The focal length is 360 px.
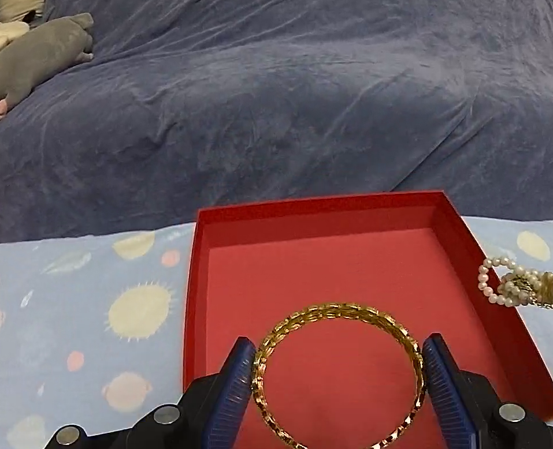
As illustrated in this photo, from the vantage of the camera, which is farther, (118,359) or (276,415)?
(118,359)

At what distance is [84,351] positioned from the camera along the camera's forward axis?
26.7 centimetres

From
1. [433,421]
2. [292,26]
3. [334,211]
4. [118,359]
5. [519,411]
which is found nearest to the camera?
[519,411]

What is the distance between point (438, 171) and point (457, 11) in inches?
26.08

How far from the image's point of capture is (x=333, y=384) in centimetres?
24.1

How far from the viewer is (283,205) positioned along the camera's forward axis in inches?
12.87

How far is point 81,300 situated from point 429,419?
32.2cm

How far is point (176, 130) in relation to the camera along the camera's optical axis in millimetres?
732

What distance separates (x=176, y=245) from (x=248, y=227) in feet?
0.267

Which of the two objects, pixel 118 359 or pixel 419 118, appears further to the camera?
pixel 419 118

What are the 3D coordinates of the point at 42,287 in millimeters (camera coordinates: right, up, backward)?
(-255, -59, -320)

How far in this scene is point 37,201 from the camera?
2.590ft

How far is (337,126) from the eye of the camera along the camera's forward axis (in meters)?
0.722

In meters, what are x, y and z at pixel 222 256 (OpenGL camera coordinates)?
(-0.052, -0.030, -0.342)

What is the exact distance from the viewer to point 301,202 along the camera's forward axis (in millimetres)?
326

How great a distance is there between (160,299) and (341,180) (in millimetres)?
547

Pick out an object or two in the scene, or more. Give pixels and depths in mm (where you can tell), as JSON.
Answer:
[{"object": "blue-covered sofa", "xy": [311, 70], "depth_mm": 740}, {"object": "gold chain bangle", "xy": [337, 324]}, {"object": "open red box", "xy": [328, 251], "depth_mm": 339}]

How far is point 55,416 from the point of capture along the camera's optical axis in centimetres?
21.9
